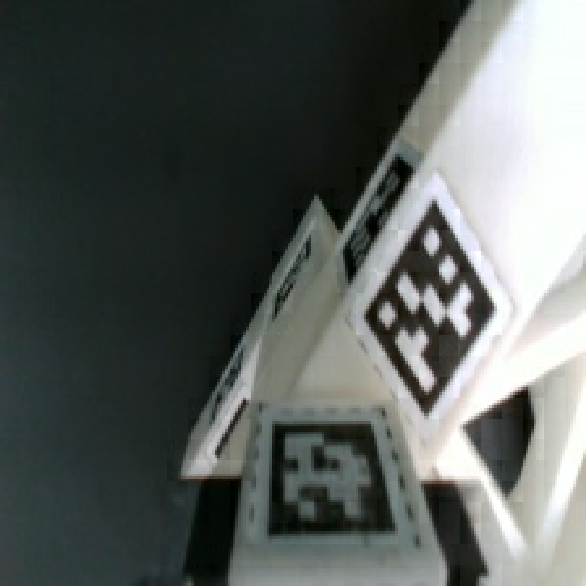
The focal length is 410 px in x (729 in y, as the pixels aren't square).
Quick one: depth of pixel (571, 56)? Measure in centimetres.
8.2
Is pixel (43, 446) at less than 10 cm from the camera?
no
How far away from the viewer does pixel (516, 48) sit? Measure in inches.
3.3
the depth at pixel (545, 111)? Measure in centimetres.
8.4
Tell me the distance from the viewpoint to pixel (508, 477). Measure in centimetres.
20.6
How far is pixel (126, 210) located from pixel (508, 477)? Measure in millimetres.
198
